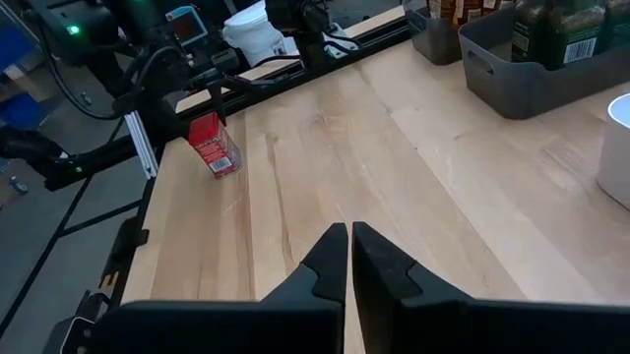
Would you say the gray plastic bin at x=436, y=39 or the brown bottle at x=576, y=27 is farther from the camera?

The gray plastic bin.

